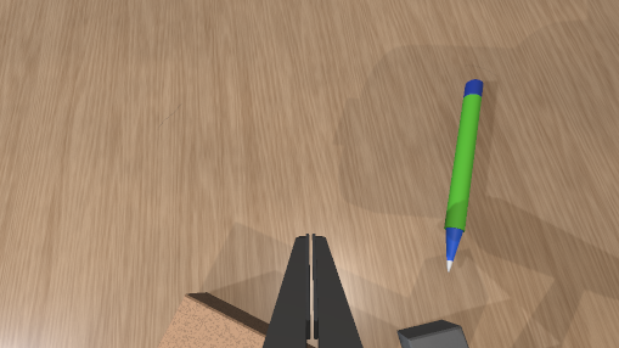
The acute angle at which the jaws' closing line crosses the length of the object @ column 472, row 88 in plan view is 74 degrees.
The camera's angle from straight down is 22 degrees.
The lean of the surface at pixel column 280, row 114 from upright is 90 degrees.
